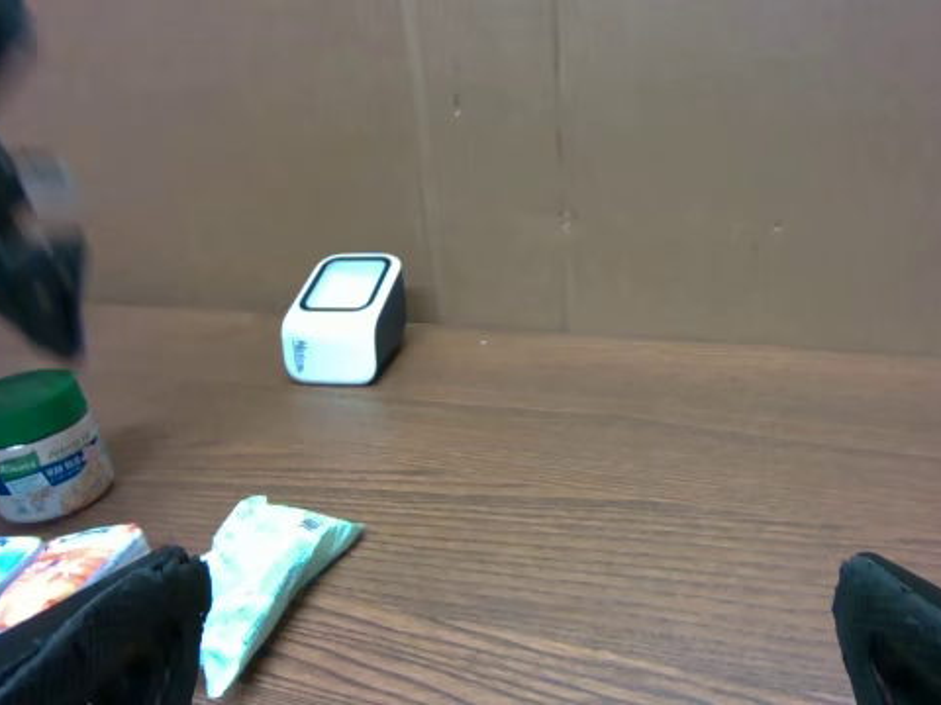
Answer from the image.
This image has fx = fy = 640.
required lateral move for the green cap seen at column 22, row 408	left
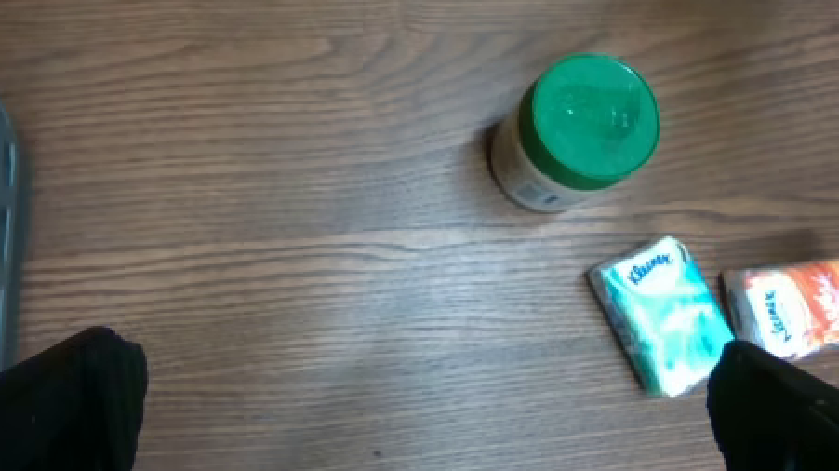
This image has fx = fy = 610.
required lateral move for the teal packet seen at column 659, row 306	right
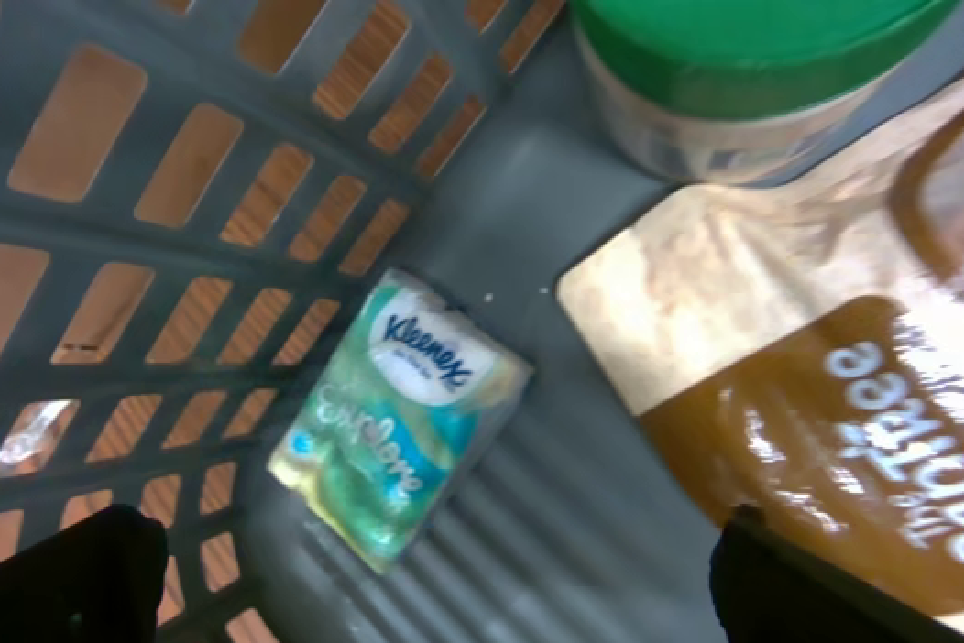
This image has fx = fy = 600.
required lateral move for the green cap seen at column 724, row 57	right
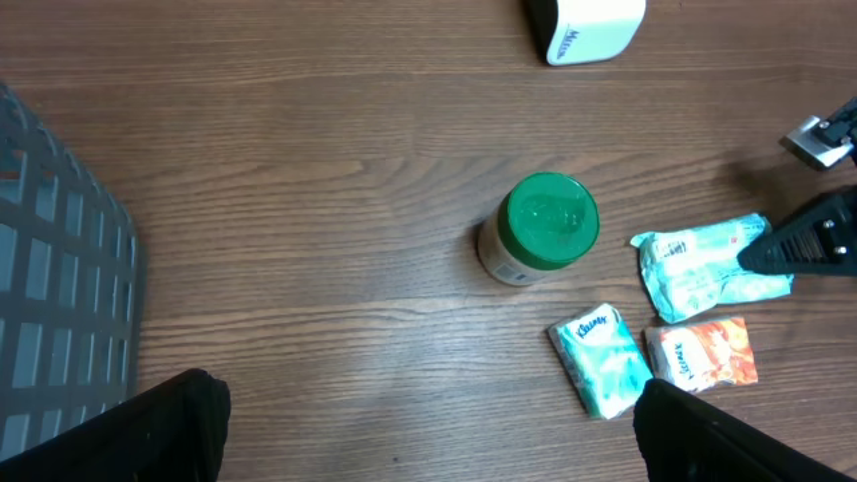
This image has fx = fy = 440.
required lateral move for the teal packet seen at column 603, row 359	right
